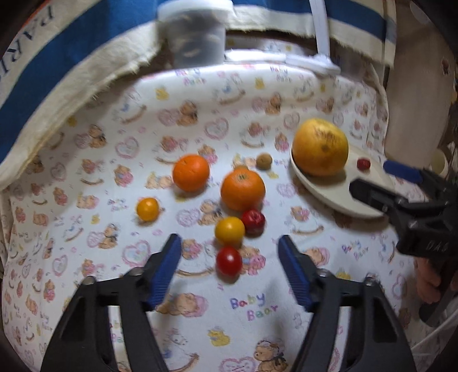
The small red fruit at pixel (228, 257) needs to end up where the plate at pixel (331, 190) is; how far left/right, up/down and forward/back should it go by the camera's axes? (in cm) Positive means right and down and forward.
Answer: (15, -6, 7)
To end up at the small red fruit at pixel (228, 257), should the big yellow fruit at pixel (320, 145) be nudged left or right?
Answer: left
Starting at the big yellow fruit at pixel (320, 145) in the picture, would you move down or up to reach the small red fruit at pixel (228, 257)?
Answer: down
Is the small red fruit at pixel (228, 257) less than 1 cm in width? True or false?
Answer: False.
